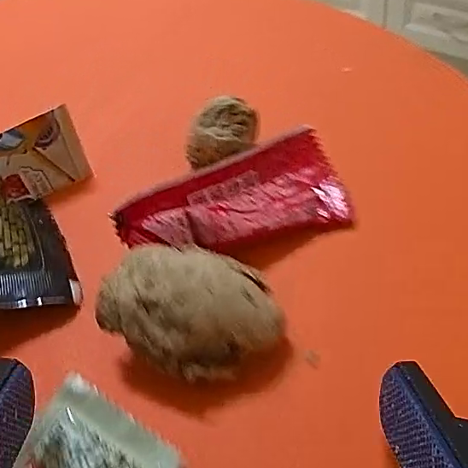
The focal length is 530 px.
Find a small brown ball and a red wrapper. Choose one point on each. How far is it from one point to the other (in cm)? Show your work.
Small brown ball: pixel (219, 130), depth ≈ 17.6 cm
Red wrapper: pixel (236, 201), depth ≈ 16.3 cm
Difference in the image plane ≈ 2.5 cm
Depth difference = 17.6 − 16.3 = 1.3 cm
Distance = √(difference in the image plane² + depth difference²) = √(2.5² + 1.3²) = 2.8 cm
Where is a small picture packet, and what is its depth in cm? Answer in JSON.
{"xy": [20, 166], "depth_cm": 18.4}
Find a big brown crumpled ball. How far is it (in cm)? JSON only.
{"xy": [192, 313], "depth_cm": 12.7}
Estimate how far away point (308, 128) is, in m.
0.179
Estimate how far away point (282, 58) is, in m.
0.234
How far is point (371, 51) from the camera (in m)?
0.232
